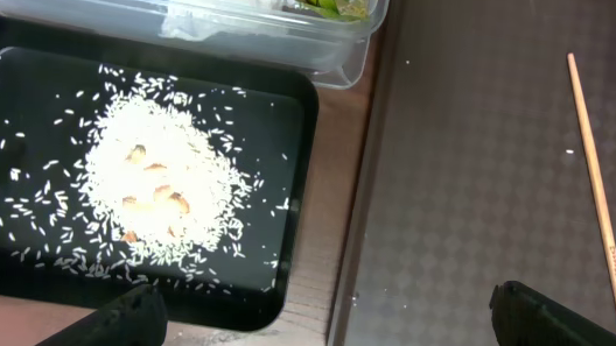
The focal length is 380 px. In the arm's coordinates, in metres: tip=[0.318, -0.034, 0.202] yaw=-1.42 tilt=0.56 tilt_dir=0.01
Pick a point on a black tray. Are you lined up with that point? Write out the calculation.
Black tray: pixel (23, 63)
Spot straight below the gripper: (300, 237)
Offset right in the image ≈ -0.224 m
Offset up in the image ≈ 0.136 m
Image right, in the arm's axes = (cos(yaw), sin(yaw)) = (cos(-1.42), sin(-1.42)) = (0.150, -0.989)
Image up, in the arm's axes = (-sin(yaw), cos(yaw)) = (0.989, 0.150)
Move = offset right * image right + offset up * image up = -0.224 * (0.150, -0.989) + 0.136 * (0.989, 0.150) = (0.101, 0.242) m
New position = tip + move = (0.318, -0.034) + (0.101, 0.242) = (0.419, 0.208) m
Length of the move = sqrt(0.101^2 + 0.242^2) = 0.262 m
Lined up (within 0.02 m)? 0.262 >= 0.02, so no
